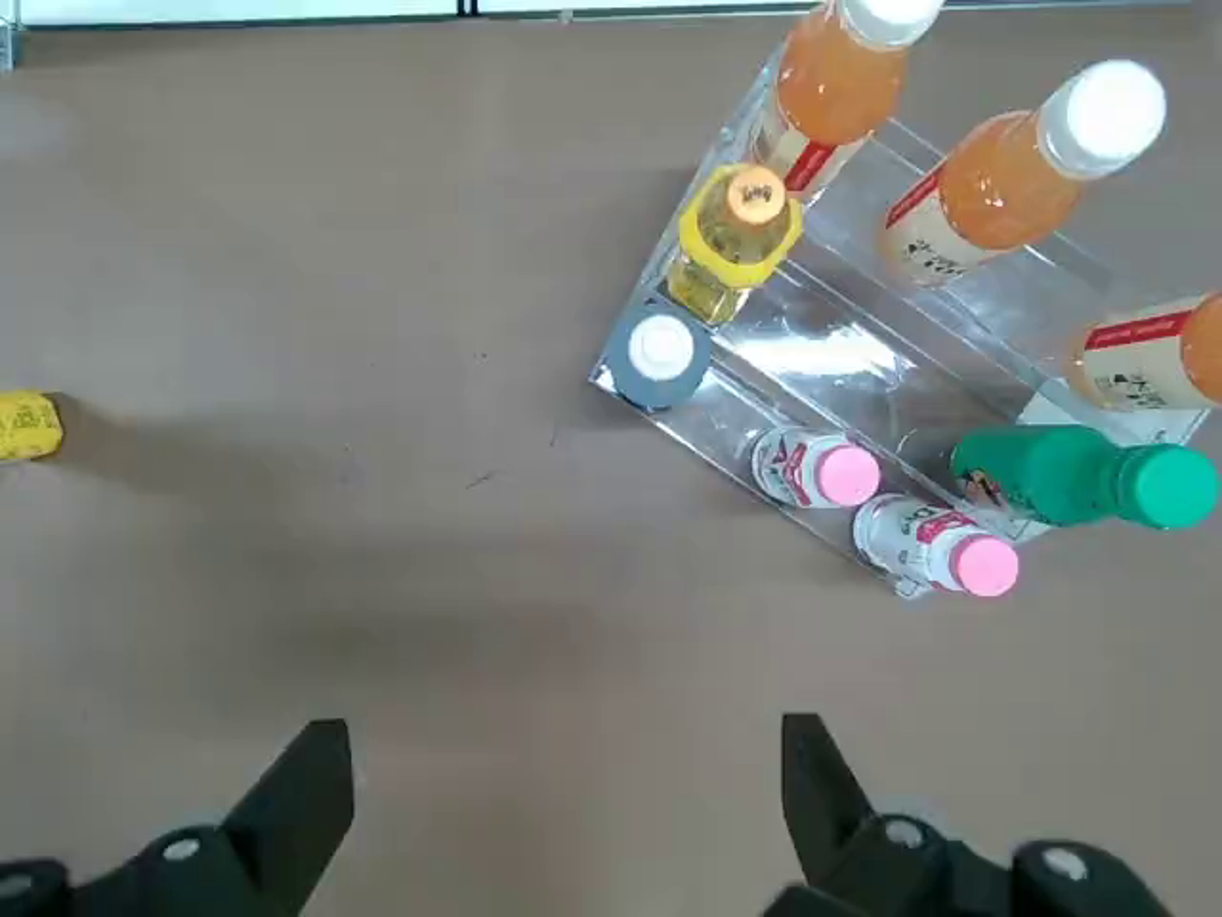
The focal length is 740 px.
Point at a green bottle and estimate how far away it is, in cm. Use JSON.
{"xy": [1058, 476], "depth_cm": 44.1}
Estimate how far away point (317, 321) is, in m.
0.679
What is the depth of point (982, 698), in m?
0.679
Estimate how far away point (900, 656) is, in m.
0.679
